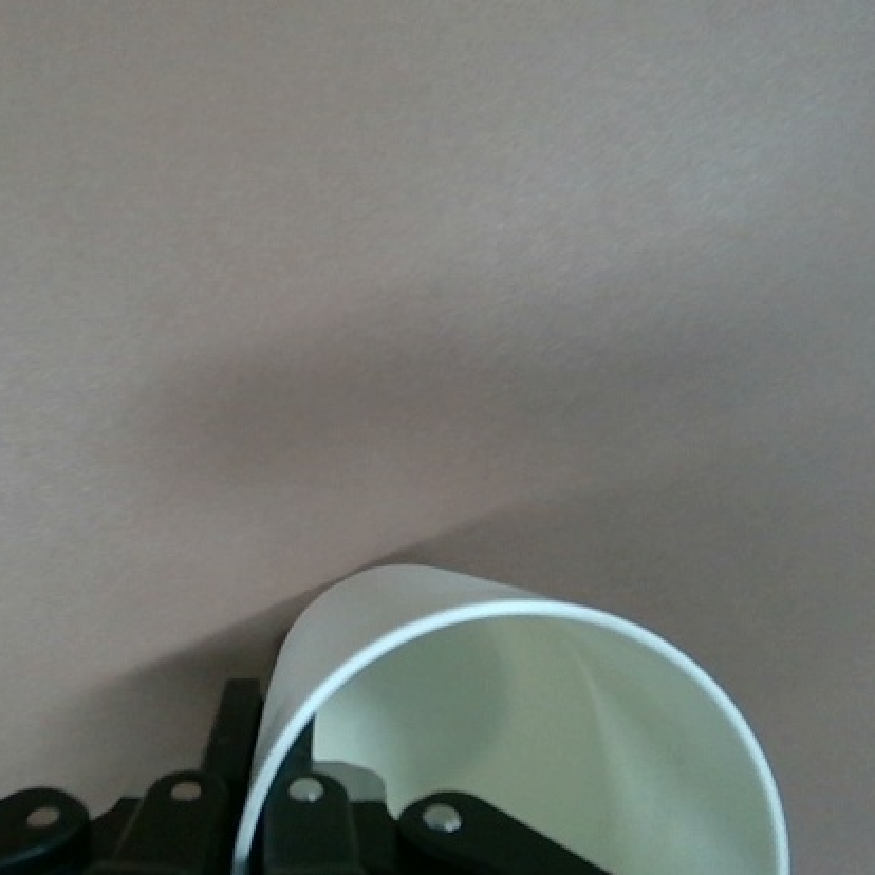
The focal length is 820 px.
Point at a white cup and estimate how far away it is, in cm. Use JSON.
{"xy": [440, 681], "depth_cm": 19.4}
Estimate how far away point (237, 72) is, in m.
0.19
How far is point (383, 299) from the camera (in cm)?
19.2
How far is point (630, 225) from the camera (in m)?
0.20
